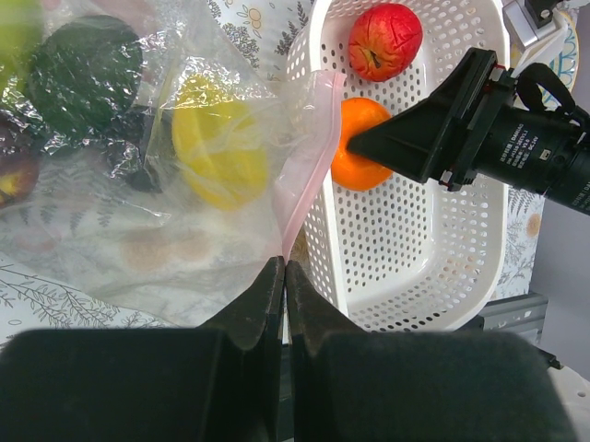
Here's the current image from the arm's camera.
<question>Which side of the photo, bottom or top, should a crop start from so that the red apple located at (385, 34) disappears before the yellow-green fruit located at (216, 135)?</question>
<answer>top</answer>
<question>Along the camera's left-right direction, which way would the red apple have to move to get closer to the yellow-green fruit located at (216, 135): right or left?</question>
<answer>left</answer>
<question>If a pointer landed on the red apple when it was meant for the dark fruit located at (85, 77), which direction would correct it, left or right?</question>
<answer>left</answer>
<question>If a strip of tape covers one side edge of the picture far enough to hide the dark fruit located at (85, 77) but not the yellow-green fruit located at (216, 135), which edge is it on: right or left?</question>
<answer>left</answer>
